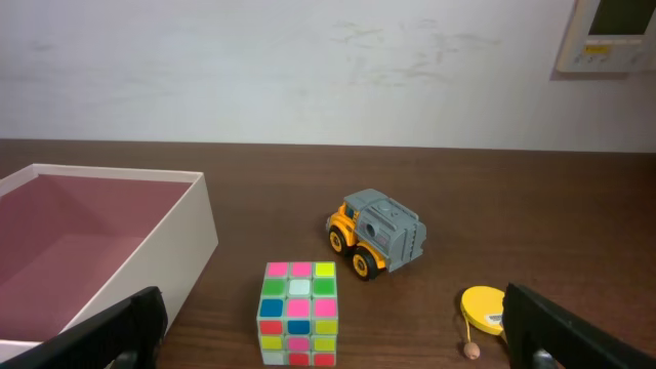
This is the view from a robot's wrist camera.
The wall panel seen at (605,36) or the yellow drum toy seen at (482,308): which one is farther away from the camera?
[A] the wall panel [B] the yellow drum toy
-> A
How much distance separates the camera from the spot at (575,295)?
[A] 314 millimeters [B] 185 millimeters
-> A
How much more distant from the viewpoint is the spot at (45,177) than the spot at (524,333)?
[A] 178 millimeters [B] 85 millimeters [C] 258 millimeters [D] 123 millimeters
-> C
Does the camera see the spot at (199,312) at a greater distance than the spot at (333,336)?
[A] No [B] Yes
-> B
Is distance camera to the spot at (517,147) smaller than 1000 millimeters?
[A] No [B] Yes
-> B
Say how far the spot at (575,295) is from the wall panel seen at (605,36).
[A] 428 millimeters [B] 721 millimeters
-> A
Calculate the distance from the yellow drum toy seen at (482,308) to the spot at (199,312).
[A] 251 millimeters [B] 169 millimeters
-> A
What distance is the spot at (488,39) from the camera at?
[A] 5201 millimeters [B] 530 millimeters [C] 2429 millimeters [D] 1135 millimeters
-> B
